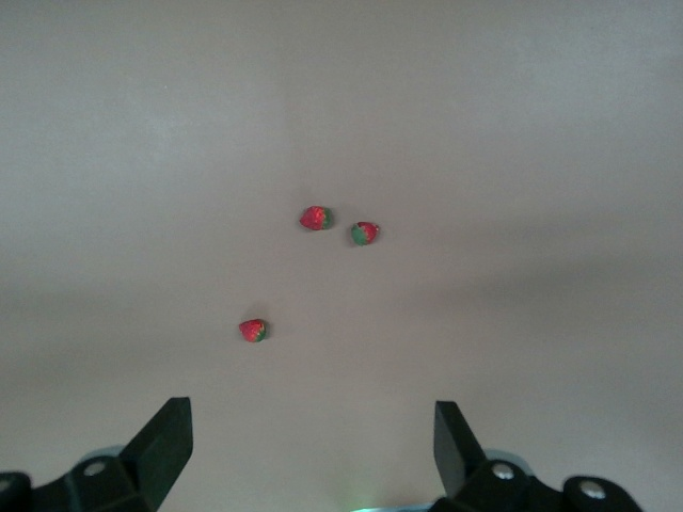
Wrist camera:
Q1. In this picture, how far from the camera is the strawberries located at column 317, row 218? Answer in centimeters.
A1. I'd say 53.0 centimeters.

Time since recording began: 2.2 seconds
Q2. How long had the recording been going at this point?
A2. 2.2 seconds

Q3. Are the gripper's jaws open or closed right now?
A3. Open

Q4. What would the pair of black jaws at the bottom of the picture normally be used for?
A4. They are normally used for gripping and picking up objects.

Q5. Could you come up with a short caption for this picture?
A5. Three small red strawberries lie on a plain pale surface in front of a black gripper.

